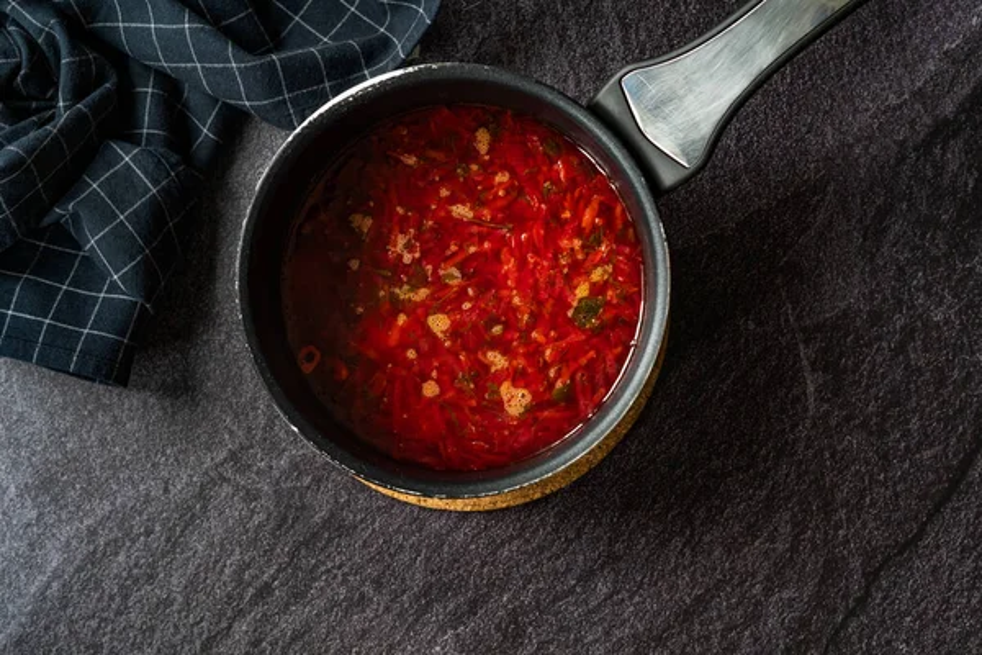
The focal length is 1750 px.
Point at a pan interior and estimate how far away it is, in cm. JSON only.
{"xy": [301, 182], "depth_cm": 68.1}
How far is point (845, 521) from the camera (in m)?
0.74
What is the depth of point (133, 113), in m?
0.75
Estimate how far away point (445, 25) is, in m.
0.75
